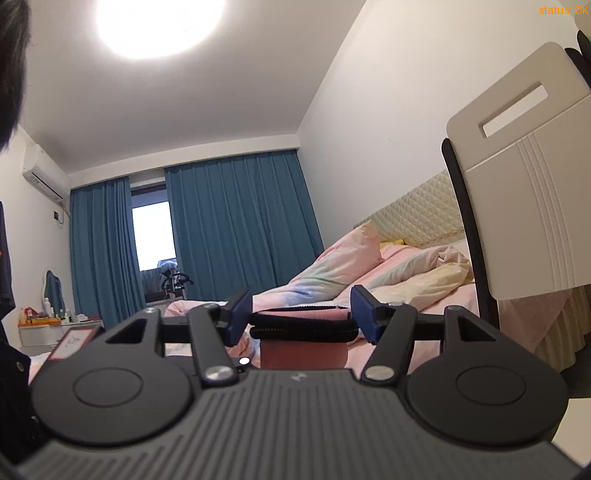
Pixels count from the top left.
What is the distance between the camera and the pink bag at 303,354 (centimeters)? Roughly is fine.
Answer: about 12 centimeters
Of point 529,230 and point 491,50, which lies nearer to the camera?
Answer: point 529,230
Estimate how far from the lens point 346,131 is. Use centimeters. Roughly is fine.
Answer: about 241 centimeters
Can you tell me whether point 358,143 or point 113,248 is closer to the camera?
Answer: point 358,143
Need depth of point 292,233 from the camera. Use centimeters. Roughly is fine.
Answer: about 327 centimeters
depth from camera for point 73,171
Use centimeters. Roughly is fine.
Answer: about 261 centimeters
